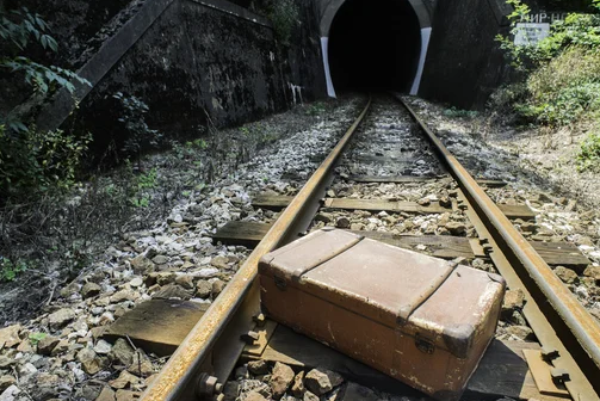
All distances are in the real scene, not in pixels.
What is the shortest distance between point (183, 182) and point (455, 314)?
319 centimetres

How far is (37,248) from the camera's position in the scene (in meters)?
2.48

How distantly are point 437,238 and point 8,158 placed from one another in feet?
10.4

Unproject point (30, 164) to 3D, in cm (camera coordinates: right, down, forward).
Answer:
(-209, -28, 295)

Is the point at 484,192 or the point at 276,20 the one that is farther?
the point at 276,20

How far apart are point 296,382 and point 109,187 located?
8.90 feet

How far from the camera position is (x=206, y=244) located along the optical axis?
2658 mm

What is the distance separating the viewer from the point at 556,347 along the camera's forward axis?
5.35 feet

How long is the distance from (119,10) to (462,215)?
439cm

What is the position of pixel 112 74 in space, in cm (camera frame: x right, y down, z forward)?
(-202, -136, 412)

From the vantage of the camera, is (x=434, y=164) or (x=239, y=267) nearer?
(x=239, y=267)

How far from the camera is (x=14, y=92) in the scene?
10.6 ft

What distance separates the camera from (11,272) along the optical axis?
2211 millimetres

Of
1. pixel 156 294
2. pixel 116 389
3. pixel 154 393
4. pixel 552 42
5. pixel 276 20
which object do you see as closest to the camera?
pixel 154 393

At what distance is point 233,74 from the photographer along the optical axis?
279 inches

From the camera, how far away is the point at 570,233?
283cm

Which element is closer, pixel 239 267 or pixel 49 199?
pixel 239 267

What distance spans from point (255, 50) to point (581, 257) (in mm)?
7486

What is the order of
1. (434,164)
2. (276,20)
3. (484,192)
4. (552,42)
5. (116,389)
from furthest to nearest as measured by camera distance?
1. (276,20)
2. (552,42)
3. (434,164)
4. (484,192)
5. (116,389)

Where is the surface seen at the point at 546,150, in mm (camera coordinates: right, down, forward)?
(3430, -689, 5455)

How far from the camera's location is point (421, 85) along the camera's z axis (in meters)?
16.8

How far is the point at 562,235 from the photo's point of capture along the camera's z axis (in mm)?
2797

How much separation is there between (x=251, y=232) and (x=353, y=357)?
136 cm
